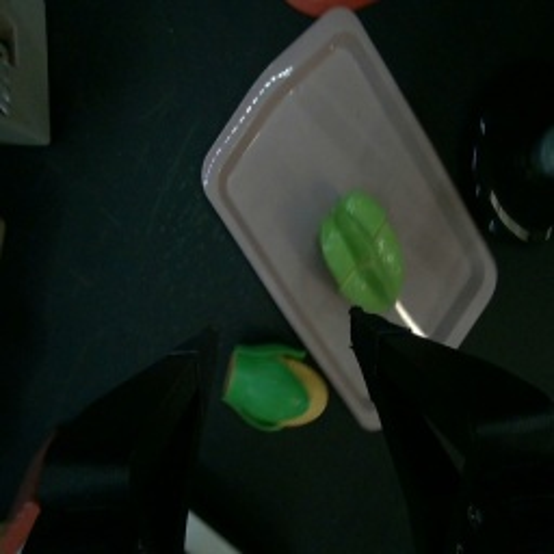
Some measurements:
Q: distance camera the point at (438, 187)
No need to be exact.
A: Somewhere near 28 cm.
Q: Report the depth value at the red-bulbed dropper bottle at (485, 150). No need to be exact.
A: I can't see the red-bulbed dropper bottle here.
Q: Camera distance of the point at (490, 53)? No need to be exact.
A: Looks like 27 cm.
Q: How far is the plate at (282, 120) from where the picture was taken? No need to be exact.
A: The camera is 26 cm from the plate at (282, 120).
